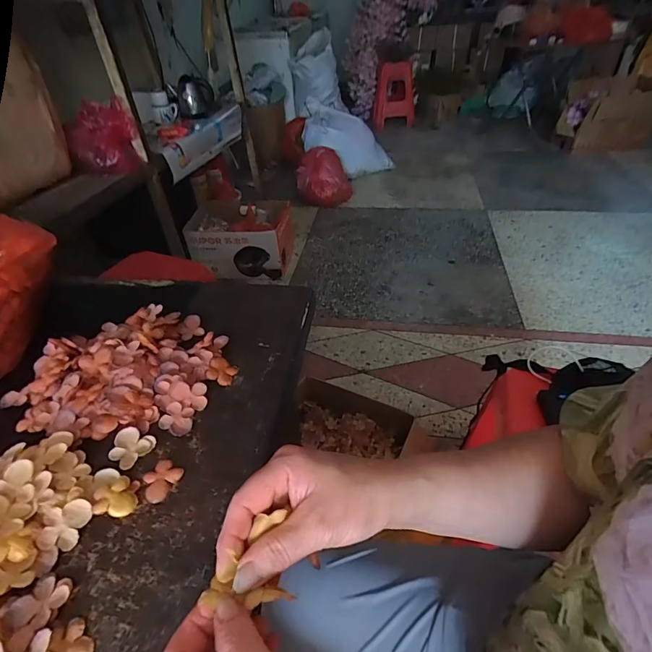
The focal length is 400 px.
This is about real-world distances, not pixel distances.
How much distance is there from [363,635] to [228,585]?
28.8 cm

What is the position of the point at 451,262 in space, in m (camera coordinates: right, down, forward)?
(0.630, -0.321, 2.022)

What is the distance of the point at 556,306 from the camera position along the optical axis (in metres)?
1.701

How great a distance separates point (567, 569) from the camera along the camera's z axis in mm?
252

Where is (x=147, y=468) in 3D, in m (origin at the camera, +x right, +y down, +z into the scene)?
(-0.158, 0.126, 0.358)

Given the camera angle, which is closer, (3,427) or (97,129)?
(3,427)

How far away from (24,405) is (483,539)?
0.456 meters

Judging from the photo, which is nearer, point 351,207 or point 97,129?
point 97,129

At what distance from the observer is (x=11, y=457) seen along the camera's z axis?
0.360 meters

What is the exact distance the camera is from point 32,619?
270 millimetres

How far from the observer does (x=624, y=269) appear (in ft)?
6.100

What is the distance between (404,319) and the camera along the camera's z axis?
1.700m

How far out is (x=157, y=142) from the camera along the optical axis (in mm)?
1720

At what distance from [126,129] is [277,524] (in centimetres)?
151.5

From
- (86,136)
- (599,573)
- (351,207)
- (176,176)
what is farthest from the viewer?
(351,207)

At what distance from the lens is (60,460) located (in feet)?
1.142

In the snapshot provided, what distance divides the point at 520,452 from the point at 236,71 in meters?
2.377

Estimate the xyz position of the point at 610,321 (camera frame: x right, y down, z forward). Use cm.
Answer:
(113.4, -1.9, 160.4)

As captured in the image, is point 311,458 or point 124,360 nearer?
point 311,458

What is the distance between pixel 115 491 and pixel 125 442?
0.049m

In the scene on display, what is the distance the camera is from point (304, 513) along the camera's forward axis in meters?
0.251

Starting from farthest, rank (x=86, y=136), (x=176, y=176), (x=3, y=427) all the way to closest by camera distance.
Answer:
(x=176, y=176)
(x=86, y=136)
(x=3, y=427)

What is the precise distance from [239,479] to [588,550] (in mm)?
254
